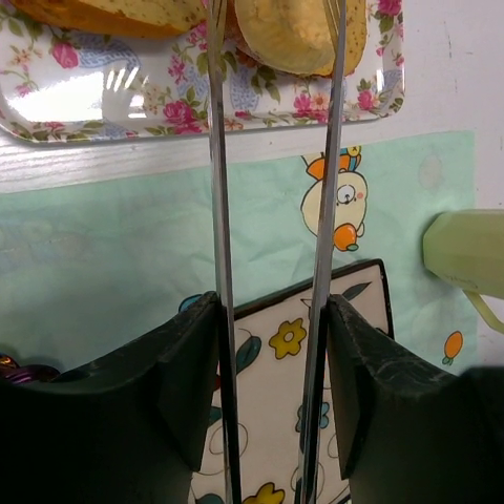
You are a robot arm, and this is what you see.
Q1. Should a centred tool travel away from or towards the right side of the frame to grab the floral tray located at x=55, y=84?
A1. away from

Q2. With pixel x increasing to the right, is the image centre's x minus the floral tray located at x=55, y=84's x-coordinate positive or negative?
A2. positive

